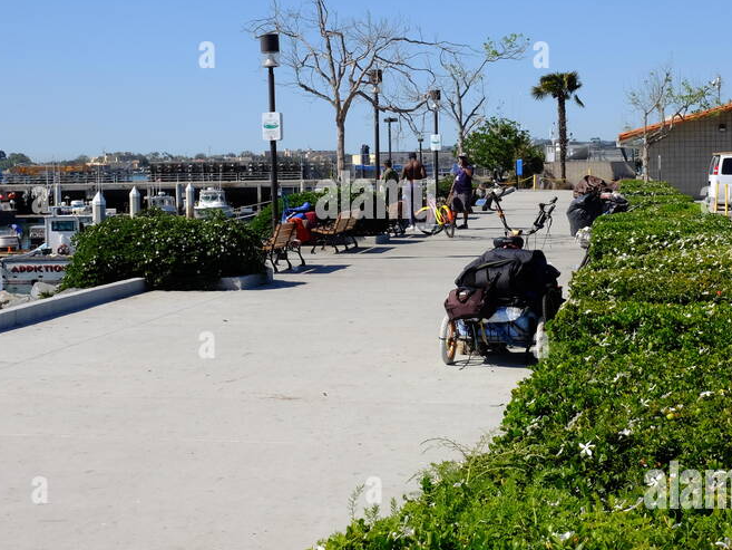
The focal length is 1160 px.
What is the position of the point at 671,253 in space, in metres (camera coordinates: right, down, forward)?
(3.14, -0.22, 11.90)

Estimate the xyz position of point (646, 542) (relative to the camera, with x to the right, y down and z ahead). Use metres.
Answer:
(0.87, 0.83, 3.60)

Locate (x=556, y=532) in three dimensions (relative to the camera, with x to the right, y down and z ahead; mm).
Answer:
(605, 816, 3693)

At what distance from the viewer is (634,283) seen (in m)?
9.85

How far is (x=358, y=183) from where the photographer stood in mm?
27872

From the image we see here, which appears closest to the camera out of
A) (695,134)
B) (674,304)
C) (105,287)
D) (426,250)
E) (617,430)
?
(617,430)

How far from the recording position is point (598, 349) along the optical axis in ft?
22.6

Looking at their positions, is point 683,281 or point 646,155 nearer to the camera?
point 683,281

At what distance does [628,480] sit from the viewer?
176 inches

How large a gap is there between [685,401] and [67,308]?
10.7 m

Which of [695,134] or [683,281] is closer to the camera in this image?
[683,281]

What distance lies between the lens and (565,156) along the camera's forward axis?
231 feet

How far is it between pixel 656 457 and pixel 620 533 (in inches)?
40.4

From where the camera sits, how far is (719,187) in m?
32.7

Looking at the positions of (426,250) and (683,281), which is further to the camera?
(426,250)

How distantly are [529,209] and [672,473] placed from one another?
3787cm

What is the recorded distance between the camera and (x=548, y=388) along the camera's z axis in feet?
18.8

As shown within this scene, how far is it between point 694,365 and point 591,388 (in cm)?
88

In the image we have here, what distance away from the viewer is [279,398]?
9.31 m

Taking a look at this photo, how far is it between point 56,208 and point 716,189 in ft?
184

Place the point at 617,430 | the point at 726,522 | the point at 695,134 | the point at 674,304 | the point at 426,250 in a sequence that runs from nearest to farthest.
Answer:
the point at 726,522 → the point at 617,430 → the point at 674,304 → the point at 426,250 → the point at 695,134

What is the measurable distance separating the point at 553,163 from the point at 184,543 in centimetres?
6686

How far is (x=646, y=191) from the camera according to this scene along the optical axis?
96.0 feet
